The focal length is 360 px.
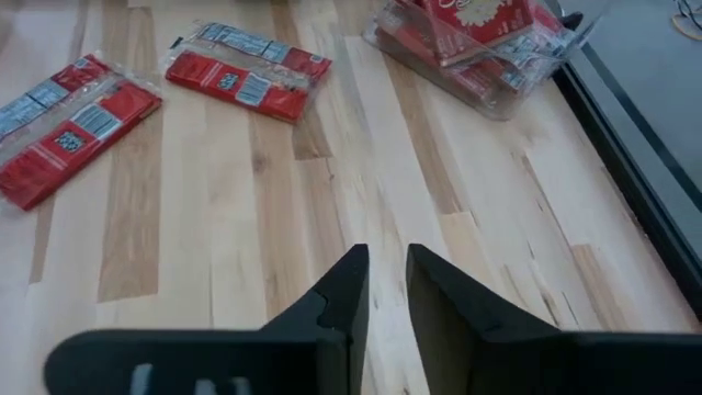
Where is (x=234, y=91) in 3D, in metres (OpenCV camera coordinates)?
(-0.132, -0.118, 0.386)

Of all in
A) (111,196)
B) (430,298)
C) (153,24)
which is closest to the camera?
(430,298)

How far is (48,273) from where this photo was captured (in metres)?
0.290

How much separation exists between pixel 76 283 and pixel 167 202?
0.310ft

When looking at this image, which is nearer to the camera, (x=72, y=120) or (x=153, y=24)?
(x=72, y=120)

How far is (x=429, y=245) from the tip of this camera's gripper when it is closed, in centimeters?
24.1

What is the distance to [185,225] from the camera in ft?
1.058

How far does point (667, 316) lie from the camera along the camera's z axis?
0.337 metres

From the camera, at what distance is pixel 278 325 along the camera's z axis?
6.1 cm

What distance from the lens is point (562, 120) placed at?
440 millimetres

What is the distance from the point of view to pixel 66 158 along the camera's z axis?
0.326 metres

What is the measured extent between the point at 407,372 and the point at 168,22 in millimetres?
474

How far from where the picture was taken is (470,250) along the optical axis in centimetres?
34.4

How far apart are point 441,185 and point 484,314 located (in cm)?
31.9

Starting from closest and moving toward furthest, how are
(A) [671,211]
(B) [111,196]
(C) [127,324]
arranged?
(C) [127,324]
(B) [111,196]
(A) [671,211]

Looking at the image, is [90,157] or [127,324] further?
[90,157]

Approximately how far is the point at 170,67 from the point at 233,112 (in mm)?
89

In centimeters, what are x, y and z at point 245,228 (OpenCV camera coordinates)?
(-10.2, 2.6, 32.8)

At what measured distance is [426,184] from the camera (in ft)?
1.221

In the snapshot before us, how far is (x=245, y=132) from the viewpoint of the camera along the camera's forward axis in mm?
376

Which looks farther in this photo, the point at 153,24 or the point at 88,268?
the point at 153,24

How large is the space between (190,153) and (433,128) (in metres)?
0.262

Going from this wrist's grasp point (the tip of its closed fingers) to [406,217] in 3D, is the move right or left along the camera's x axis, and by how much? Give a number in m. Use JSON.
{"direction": "right", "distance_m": 0.039}

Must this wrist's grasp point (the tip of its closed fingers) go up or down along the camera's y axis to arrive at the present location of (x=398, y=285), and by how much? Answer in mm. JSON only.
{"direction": "down", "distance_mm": 58}

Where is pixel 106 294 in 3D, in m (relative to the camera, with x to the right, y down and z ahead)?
(-0.203, 0.077, 0.288)

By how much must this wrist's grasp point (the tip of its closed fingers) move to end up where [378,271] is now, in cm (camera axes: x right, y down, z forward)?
(1.0, 4.6, 21.5)

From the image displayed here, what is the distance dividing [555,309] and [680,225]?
176 millimetres
